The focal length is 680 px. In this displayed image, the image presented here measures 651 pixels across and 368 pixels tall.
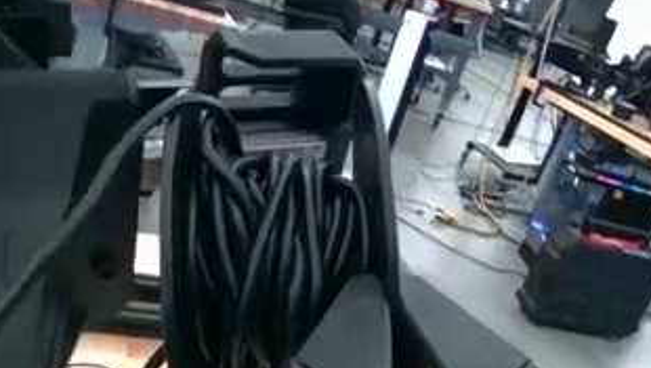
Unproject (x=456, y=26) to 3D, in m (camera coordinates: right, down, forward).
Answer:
(0.899, -1.079, 4.652)

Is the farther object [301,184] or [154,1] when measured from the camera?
[154,1]

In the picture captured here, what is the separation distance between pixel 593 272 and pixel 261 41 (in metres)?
2.751

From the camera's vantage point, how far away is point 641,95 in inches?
134.03

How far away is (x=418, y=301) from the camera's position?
91mm

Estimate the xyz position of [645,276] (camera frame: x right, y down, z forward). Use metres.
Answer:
(1.285, 0.371, 2.704)

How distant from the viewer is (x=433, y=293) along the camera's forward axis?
0.310 ft

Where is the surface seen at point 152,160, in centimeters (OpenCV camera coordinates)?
(-3.8, -0.5, 14.8)

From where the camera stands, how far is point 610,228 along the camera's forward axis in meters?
2.848

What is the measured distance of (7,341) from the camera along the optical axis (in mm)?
103

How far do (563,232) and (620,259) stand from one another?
0.775ft

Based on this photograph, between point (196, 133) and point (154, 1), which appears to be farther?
point (154, 1)

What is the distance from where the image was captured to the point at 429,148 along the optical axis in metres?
4.495

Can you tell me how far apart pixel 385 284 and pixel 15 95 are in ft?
0.248

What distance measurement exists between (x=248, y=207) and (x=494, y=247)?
10.859 feet

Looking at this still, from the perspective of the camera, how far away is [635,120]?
324.7cm

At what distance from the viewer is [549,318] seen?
270.8 centimetres

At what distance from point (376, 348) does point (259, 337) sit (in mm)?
43

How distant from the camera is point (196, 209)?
0.122m

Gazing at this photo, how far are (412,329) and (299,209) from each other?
0.139ft
